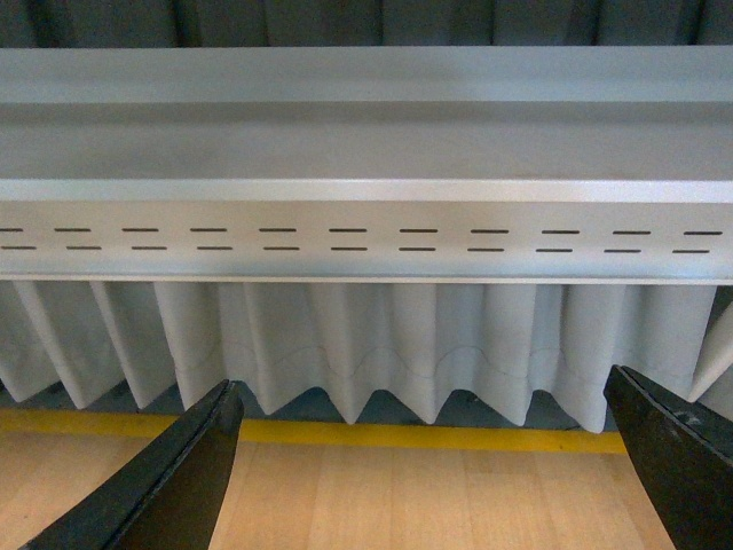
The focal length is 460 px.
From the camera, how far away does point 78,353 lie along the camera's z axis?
0.793 m

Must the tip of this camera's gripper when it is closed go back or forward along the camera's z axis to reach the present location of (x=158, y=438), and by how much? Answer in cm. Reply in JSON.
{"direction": "back", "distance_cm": 2.2}

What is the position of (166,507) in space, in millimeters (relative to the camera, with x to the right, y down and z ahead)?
(-31, 35, 70)

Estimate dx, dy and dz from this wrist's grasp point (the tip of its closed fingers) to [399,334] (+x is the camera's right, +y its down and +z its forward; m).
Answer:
(0.043, 0.062, 0.618)

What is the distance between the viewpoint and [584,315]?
70.0 centimetres

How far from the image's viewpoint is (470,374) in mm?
795

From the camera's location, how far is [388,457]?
0.736m

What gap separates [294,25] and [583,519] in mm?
783

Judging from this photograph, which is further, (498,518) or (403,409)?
(403,409)

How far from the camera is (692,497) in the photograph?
0.076 m

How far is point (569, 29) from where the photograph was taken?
1.749ft

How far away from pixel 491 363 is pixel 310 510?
14.32 inches

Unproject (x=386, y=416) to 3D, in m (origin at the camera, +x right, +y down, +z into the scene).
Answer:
(0.034, 0.240, 0.803)

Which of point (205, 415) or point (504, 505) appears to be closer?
point (205, 415)

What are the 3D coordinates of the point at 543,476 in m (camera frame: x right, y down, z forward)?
(0.275, 0.305, 0.706)

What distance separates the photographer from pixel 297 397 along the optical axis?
32.55 inches

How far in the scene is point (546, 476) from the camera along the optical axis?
70.6cm

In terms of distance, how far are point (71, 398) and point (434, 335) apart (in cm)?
62.2

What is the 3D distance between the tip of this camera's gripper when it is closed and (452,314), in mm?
646

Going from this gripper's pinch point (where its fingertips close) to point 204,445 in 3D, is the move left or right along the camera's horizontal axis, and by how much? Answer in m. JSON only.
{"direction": "left", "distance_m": 0.037}

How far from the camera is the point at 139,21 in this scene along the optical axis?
1.862ft

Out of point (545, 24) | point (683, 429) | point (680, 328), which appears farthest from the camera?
point (680, 328)

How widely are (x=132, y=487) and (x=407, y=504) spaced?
0.694 metres

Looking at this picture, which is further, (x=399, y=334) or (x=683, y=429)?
(x=399, y=334)

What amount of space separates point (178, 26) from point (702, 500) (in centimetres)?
68.9

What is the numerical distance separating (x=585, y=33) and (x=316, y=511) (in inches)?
28.91

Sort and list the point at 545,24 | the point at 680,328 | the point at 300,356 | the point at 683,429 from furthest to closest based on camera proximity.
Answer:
the point at 300,356 > the point at 680,328 > the point at 545,24 > the point at 683,429
